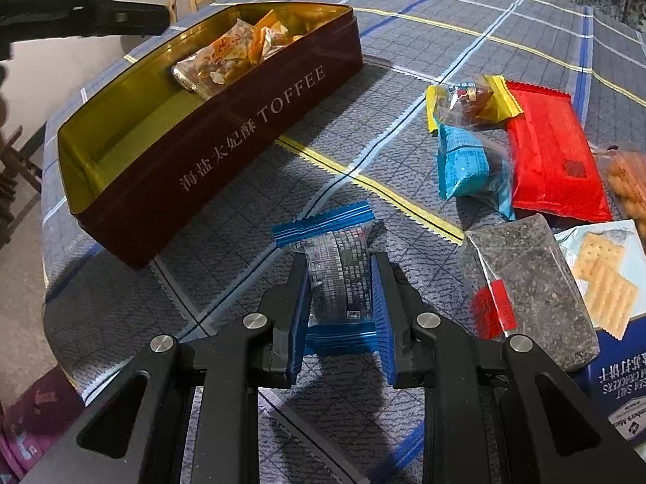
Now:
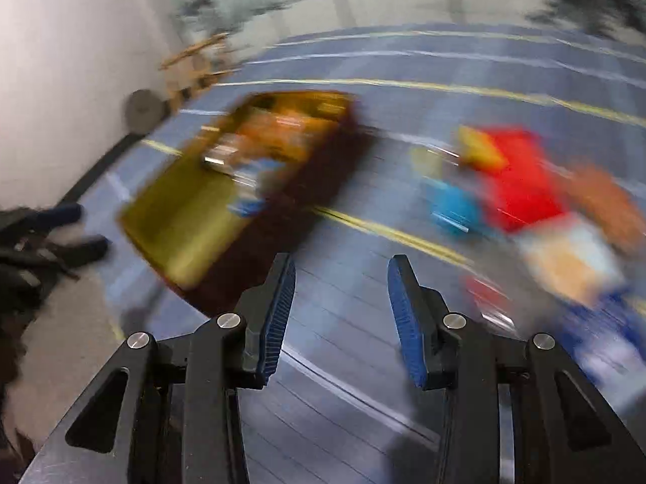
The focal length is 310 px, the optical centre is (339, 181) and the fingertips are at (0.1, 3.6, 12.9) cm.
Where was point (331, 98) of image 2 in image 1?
[321, 12]
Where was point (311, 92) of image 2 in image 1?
[300, 4]
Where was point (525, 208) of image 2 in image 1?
[547, 177]
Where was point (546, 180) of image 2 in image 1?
[576, 150]
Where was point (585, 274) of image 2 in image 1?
[617, 291]
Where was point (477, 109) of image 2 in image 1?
[496, 57]
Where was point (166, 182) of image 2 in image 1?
[123, 90]
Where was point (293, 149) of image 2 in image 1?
[262, 60]
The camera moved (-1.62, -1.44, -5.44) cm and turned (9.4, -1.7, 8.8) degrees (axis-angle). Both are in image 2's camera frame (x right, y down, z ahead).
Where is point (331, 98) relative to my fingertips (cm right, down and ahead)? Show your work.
In image 1: (321, 12)
Lens distortion: too large to triangulate
Estimated depth ~ 31.3 cm
Right of the camera ~ -0.8 cm
Down from the camera ~ -8.7 cm
From the fingertips = (right, down, depth) - fingertips = (-0.8, -8.7, 31.3) - (0.1, 3.6, 12.9) = (-0.9, -12.3, 18.4) cm
Is that point where the fingertips would close? no
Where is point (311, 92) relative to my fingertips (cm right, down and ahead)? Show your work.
In image 1: (300, 4)
Lens distortion: too large to triangulate
Estimated depth ~ 32.4 cm
Right of the camera ~ -3.0 cm
Down from the camera ~ -9.7 cm
From the fingertips = (right, down, depth) - fingertips = (-3.0, -9.7, 32.4) - (0.1, 3.6, 12.9) = (-3.1, -13.3, 19.5) cm
Is that point where the fingertips would close? no
